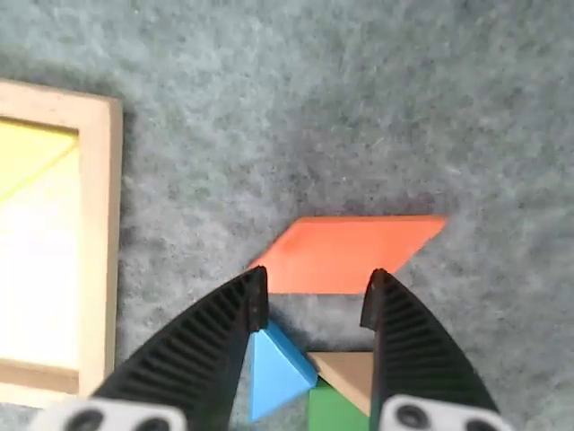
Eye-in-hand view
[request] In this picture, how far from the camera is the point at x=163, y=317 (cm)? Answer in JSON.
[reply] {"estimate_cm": 16.0}
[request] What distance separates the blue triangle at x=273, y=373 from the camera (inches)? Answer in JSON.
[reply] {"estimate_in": 6.1}
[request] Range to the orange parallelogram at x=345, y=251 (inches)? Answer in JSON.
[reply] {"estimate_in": 5.6}
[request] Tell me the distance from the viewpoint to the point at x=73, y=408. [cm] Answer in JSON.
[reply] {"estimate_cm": 7.3}
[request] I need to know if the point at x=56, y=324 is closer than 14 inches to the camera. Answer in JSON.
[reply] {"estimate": true}
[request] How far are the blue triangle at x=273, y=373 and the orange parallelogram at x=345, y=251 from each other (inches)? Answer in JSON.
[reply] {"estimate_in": 2.2}
